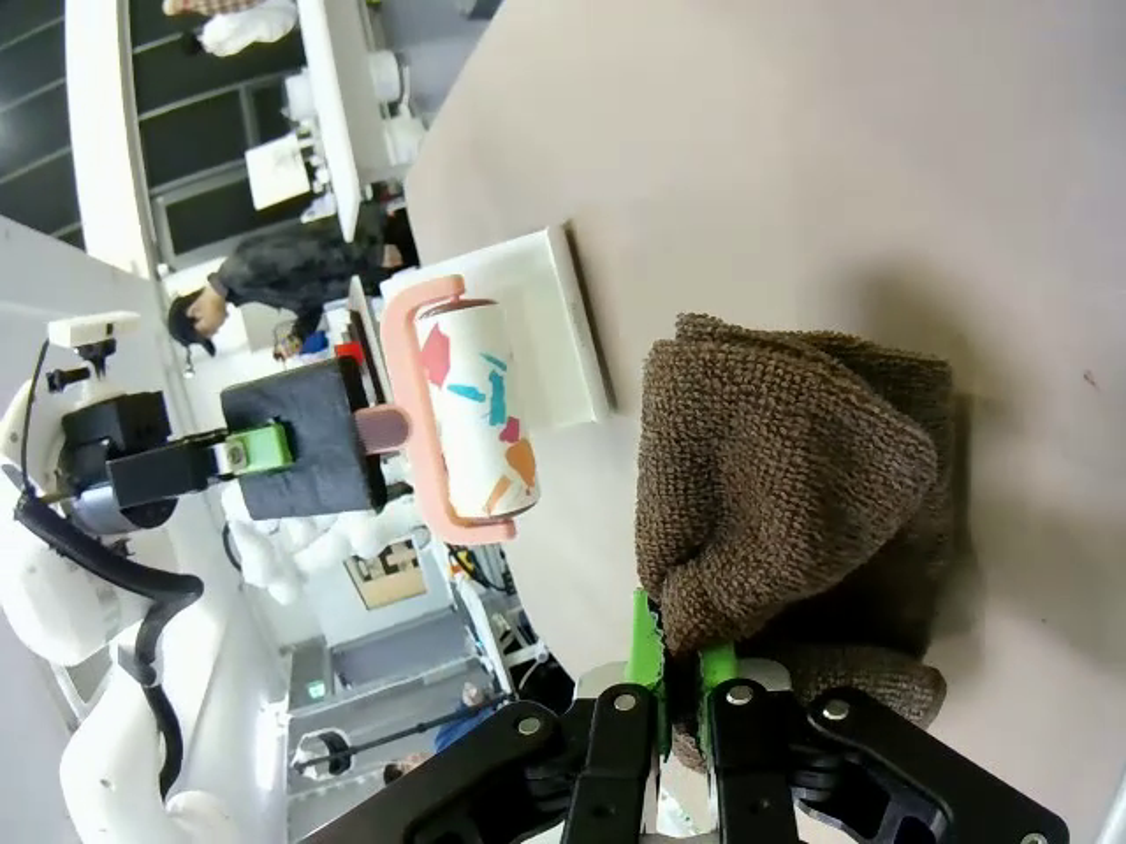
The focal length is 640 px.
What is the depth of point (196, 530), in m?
4.327
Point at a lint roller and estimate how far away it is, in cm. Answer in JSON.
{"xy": [454, 421], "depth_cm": 29.1}
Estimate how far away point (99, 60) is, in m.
4.021
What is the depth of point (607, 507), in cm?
39.7
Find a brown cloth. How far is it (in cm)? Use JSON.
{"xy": [796, 491], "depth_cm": 10.3}
